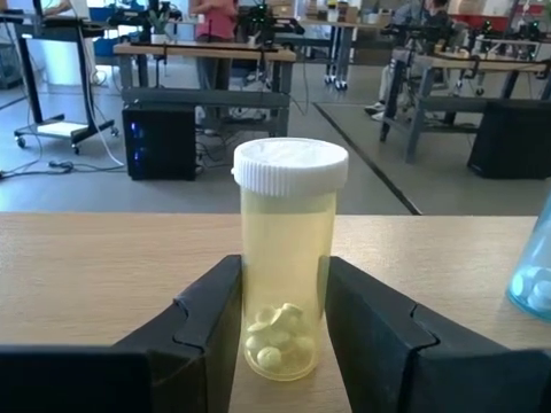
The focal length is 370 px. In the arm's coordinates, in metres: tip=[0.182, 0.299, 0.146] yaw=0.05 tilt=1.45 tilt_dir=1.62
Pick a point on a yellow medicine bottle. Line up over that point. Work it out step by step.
Yellow medicine bottle: at (286, 230)
Where the gripper would land: (289, 274)
Gap right in the image ~ -0.004 m
Gap up in the image ~ -0.013 m, after correcting for the viewing angle (in raw pixels, the point is above the landing spot)
Image right, in the arm's axes = (cos(yaw), sin(yaw)) = (cos(0.05), sin(0.05)) = (0.999, 0.050)
Image up, in the arm's axes = (-sin(yaw), cos(yaw)) = (-0.050, 0.999)
Move = gap right * image right + gap up * image up = -0.004 * (0.999, 0.050) + (-0.013) * (-0.050, 0.999) = (-0.003, -0.013) m
Target = tip + move = (0.182, 0.299) + (-0.003, -0.013) = (0.179, 0.286) m
Distance to move = sqrt((-0.003)**2 + (-0.013)**2) = 0.013 m
Lined up to begin with (within 0.02 m)? 0.013 < 0.02, so yes
